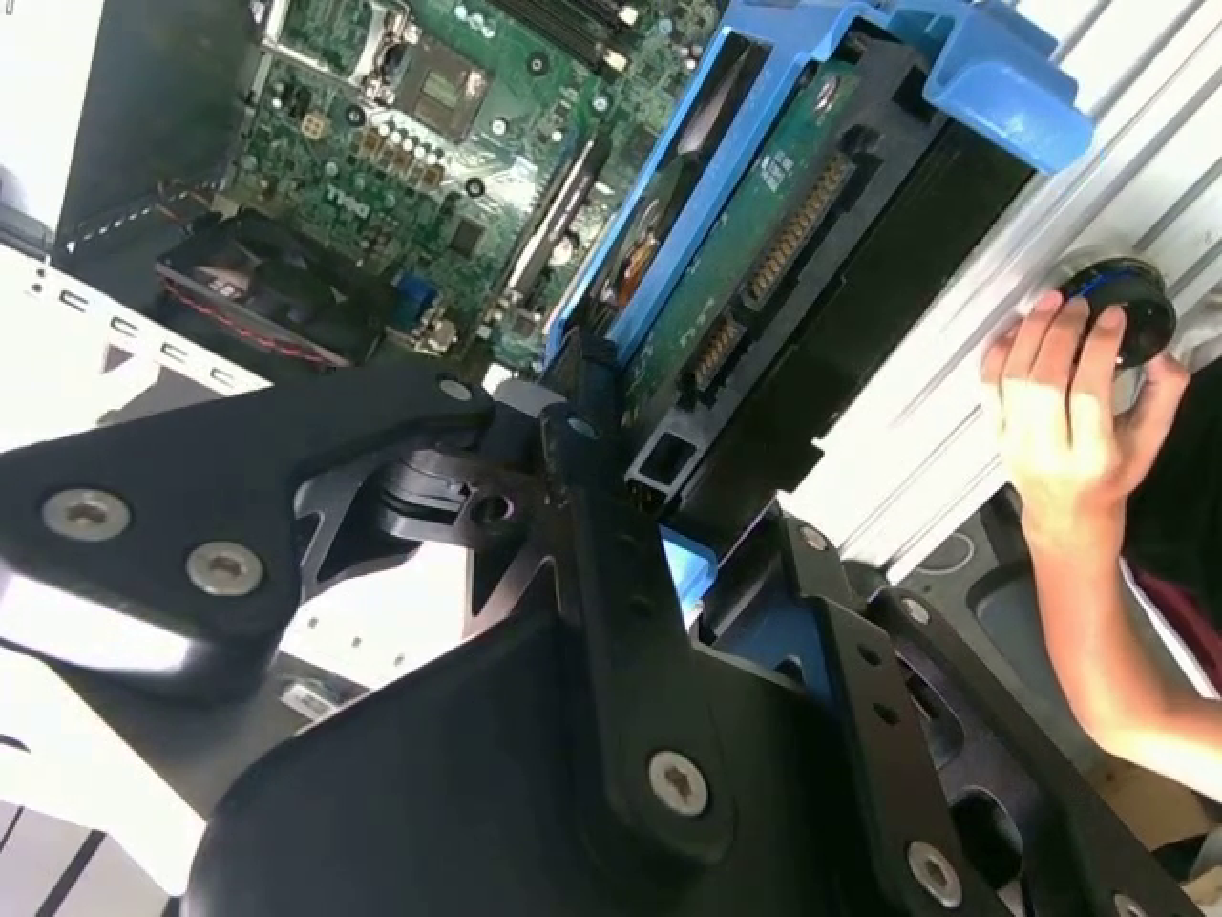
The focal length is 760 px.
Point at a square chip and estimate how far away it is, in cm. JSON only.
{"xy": [443, 86], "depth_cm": 40.5}
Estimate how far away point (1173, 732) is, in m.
0.607
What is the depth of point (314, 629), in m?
0.653
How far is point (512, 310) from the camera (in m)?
0.470
